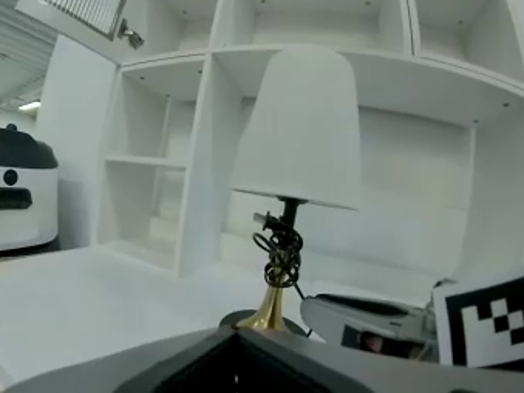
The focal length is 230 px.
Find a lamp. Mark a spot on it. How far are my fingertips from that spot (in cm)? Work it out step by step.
Where the fingertips would meet: pixel (249, 316), depth ≈ 11.0 cm
Lamp: pixel (296, 129), depth ≈ 21.5 cm
Ahead = object depth − fingertip depth = 21.5 − 11.0 = 10.5 cm
Right of the fingertips ≈ 5.3 cm
Down from the fingertips ≈ -13.1 cm
Total distance = √(ahead² + right² + down²) = √(10.5² + 5.3² + (-13.1)²) = 17.6 cm
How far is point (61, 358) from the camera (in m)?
0.204
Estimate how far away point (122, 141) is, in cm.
60.2
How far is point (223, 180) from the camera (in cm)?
63.4
